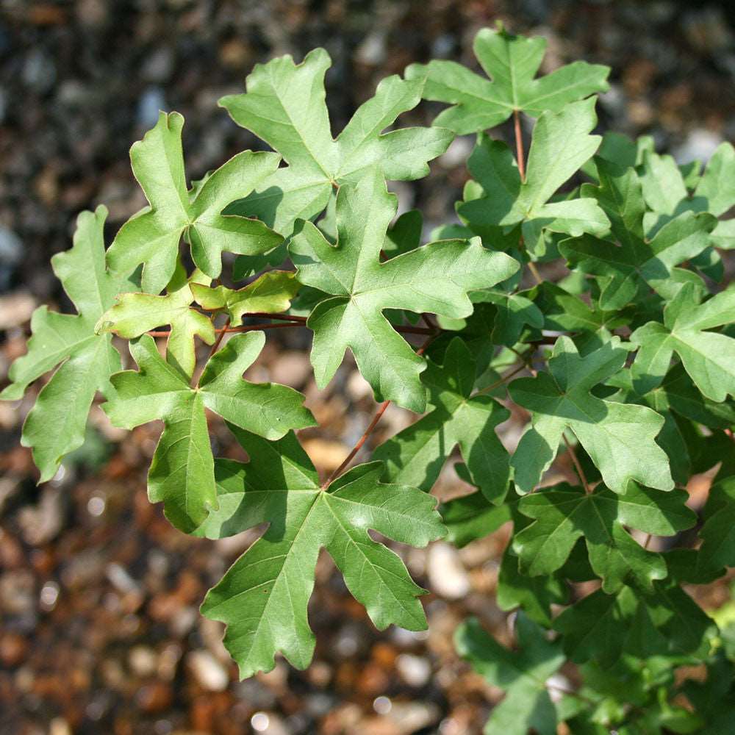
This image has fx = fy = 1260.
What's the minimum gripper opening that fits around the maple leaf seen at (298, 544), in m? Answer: 0.06 m
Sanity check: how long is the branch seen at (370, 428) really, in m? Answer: 0.05 m
